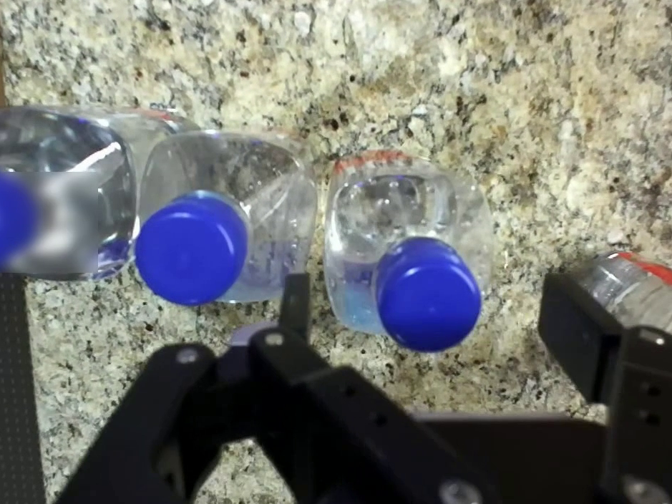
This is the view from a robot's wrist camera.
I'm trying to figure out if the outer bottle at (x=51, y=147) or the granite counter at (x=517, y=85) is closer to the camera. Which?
outer bottle

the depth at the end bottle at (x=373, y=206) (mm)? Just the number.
187

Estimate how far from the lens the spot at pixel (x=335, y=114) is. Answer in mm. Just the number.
311

